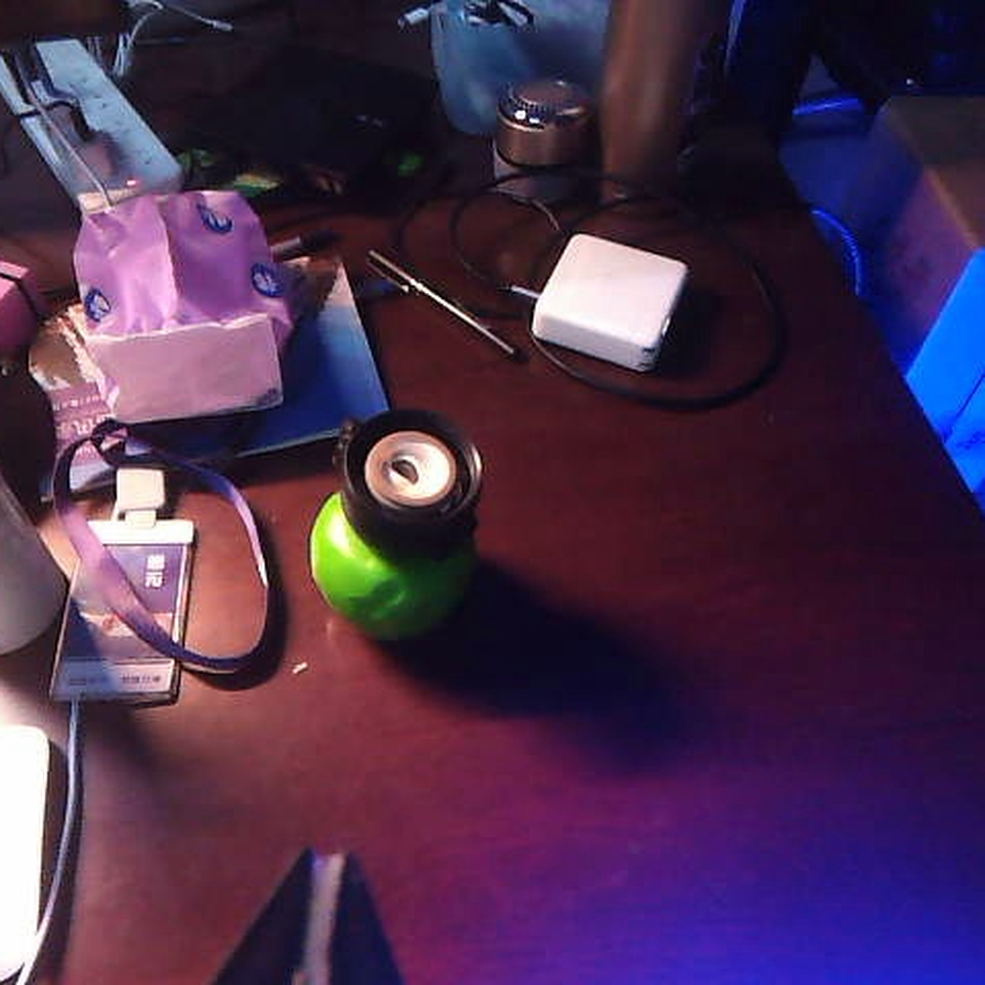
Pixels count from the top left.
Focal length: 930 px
lateral gap to the purple strap: 161 mm left
tool tip to the purple strap along axis: 351 mm
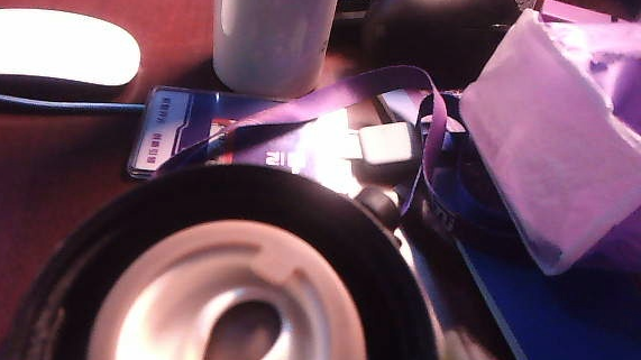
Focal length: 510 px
lateral gap to the white mouse: 129 mm left
tool tip to the white mouse along axis: 195 mm
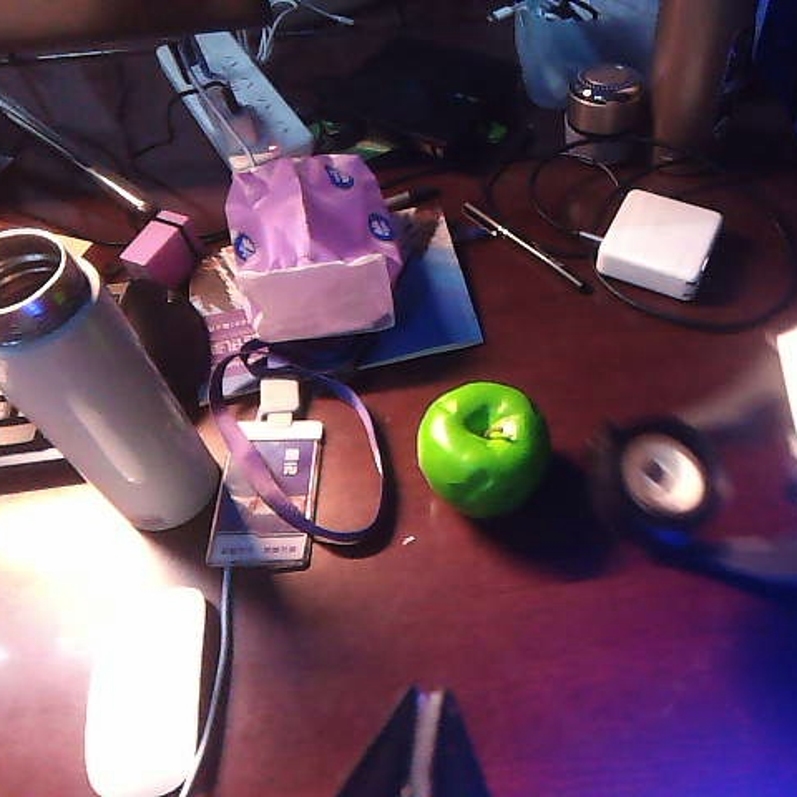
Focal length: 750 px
lateral gap to the purple strap: 161 mm left
tool tip to the green apple along axis: 313 mm
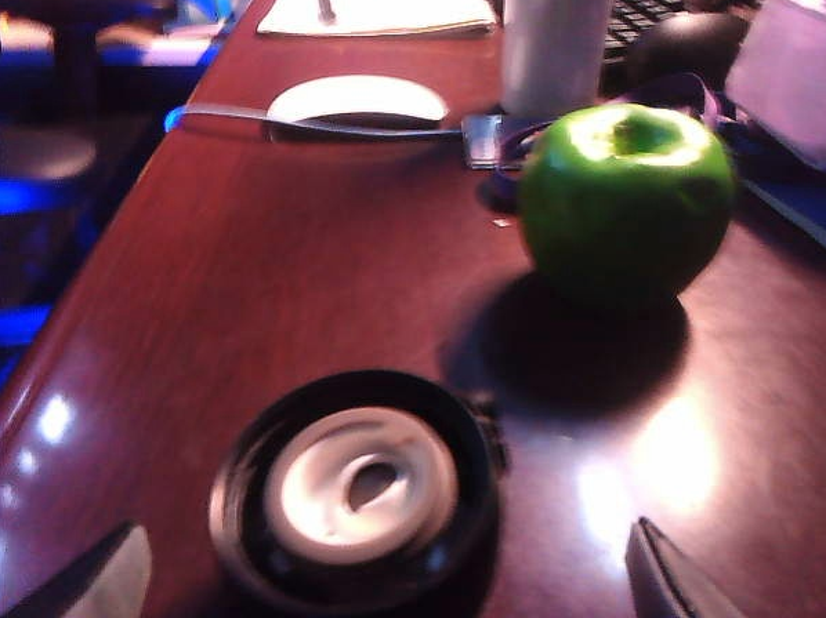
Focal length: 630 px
lateral gap to the green apple: 66 mm right
tool tip to the green apple along axis: 135 mm
